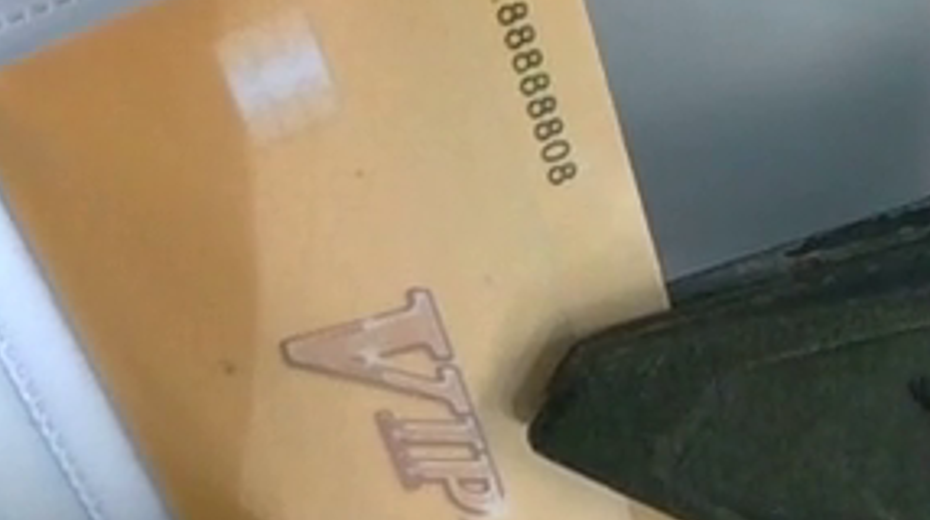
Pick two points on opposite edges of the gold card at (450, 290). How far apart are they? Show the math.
Physical span ~ 5.3 cm
Endpoints: (132, 429), (639, 209)
Span in the image = sqrt((639 - 132)**2 + (429 - 209)**2) = 553 px
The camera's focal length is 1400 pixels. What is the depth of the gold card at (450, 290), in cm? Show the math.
Distance = focal length * physical span / span in the image = 1400 * 5.3 / 553 = 13.4 cm
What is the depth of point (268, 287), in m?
0.13
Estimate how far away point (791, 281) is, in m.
0.13
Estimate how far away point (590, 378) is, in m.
0.14
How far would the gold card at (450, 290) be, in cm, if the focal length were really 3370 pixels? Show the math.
Distance = focal length * physical span / span in the image = 3370 * 5.3 / 553 = 32.3 cm
